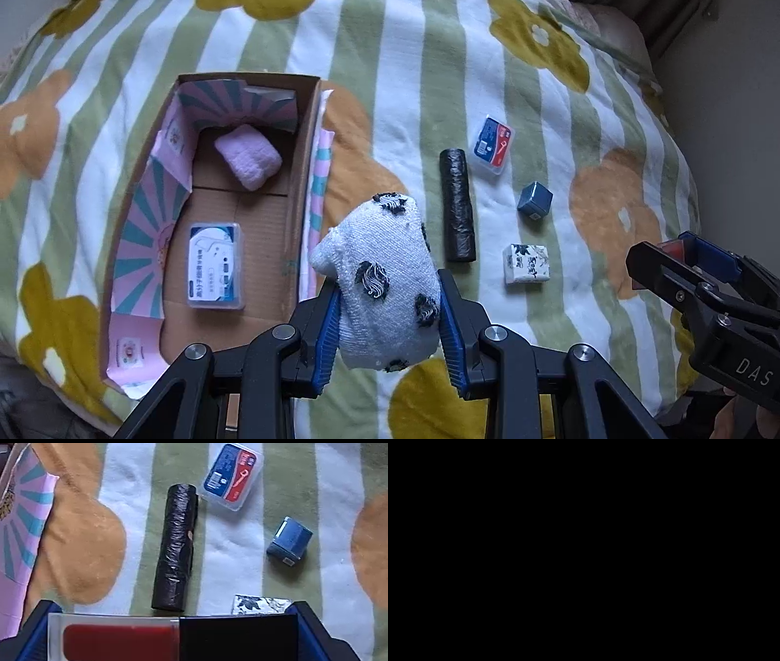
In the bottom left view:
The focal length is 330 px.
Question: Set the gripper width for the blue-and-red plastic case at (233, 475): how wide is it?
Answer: 2.1 inches.

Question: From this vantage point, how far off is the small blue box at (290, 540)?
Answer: 13.8 inches.

